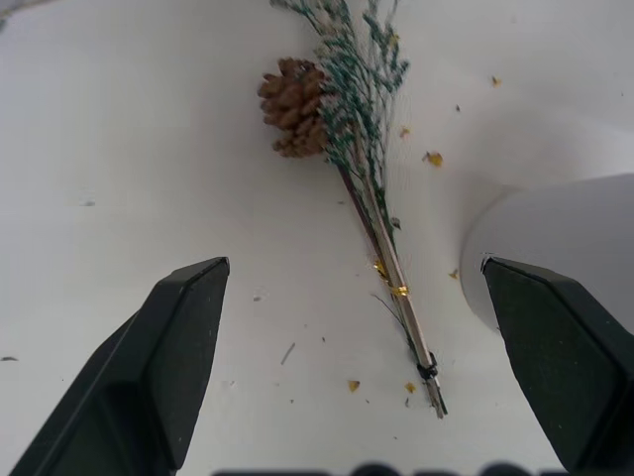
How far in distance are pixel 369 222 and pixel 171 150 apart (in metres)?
0.097

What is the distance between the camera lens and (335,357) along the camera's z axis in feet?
0.628

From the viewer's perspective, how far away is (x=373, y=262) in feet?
0.630

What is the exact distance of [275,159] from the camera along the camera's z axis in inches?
7.11

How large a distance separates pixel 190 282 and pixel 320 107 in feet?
0.381

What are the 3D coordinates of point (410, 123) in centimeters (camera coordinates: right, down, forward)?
(4.6, -5.7, 19.3)

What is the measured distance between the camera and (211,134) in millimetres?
175

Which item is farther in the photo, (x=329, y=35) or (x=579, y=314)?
(x=329, y=35)

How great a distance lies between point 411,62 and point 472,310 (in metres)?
0.129

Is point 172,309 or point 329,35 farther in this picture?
point 329,35

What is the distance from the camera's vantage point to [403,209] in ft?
0.634

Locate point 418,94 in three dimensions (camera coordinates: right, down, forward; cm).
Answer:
(5.0, -7.2, 19.3)

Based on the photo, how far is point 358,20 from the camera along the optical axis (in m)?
0.185

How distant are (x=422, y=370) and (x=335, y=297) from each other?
0.058m

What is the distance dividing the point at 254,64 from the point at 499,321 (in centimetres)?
14.8

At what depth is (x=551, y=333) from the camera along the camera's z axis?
0.250 ft

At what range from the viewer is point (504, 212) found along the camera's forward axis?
0.200 metres

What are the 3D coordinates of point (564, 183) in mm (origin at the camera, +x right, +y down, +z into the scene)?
(132, -30, 206)

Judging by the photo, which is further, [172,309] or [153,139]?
[153,139]

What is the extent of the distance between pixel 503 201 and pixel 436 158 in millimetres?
43

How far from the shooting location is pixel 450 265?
0.198 m
